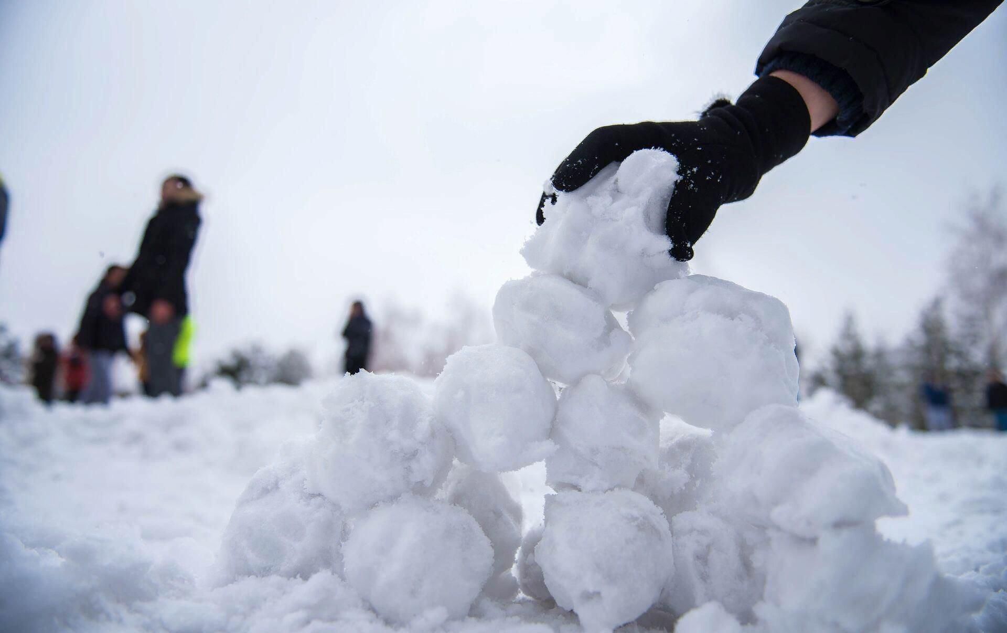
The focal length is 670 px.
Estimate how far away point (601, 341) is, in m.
0.470
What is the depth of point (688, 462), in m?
0.492
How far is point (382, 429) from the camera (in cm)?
44.3
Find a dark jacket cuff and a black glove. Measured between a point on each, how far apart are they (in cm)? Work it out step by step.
Dark jacket cuff: at (827, 84), depth: about 56.9 cm
Black glove: at (701, 155), depth: about 51.1 cm
Gap in the image plane: about 14.5 cm
Depth gap = 56.9 - 51.1 = 5.8 cm
Distance = sqrt(gap in the image plane^2 + depth gap^2) = sqrt(14.5^2 + 5.8^2) = 15.6 cm
